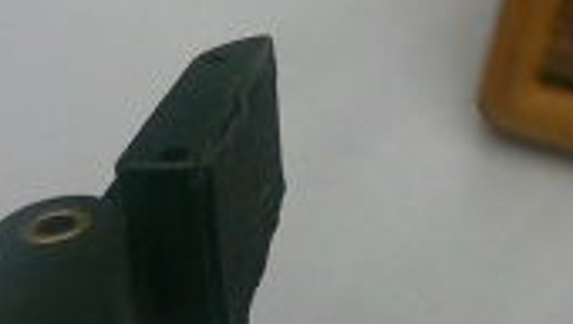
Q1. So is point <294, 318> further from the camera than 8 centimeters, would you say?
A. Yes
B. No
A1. A

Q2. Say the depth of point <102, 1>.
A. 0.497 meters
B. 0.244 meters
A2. B

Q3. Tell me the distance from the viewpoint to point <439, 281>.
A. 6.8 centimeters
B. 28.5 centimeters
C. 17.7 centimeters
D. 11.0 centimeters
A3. C

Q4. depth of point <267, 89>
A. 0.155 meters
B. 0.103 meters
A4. B

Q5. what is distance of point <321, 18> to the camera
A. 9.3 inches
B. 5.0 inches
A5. A

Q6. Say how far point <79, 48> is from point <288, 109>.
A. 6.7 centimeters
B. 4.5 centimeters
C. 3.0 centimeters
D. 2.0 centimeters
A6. A

